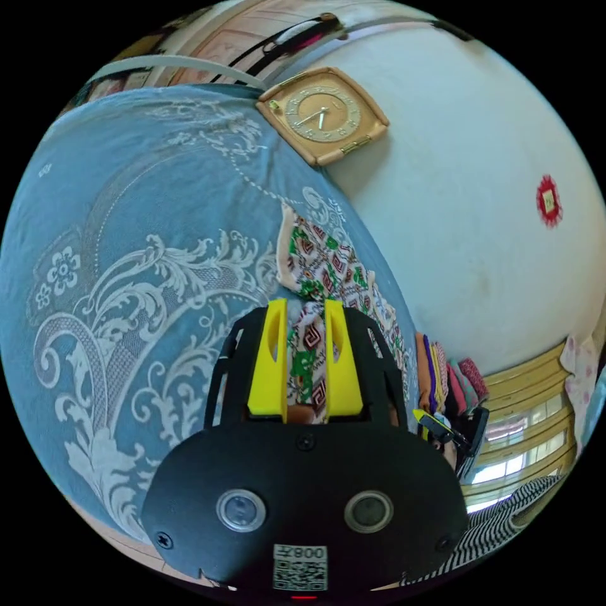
From where the picture was taken, the spot at column 445, row 315 is about 115.0 centimeters away.
The camera is separated from the spot at column 247, row 240 by 28.6 centimeters.
From the viewpoint of this photo, the spot at column 456, row 360 is 141.5 centimeters away.
